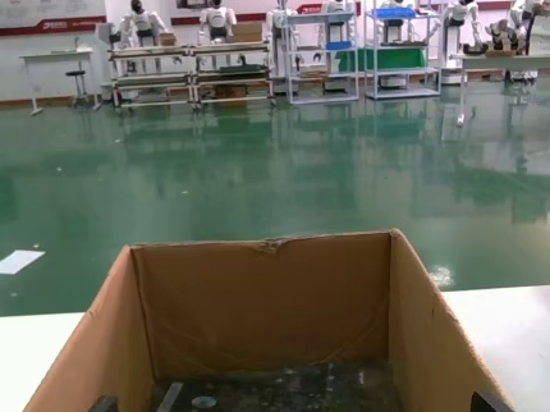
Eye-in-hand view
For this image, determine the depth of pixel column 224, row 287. 45.8 cm
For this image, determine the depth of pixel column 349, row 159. 407.0 cm
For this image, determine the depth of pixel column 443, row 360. 32.9 cm
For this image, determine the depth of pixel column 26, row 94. 646.8 cm
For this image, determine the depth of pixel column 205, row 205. 332.3 cm
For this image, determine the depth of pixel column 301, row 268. 45.1 cm
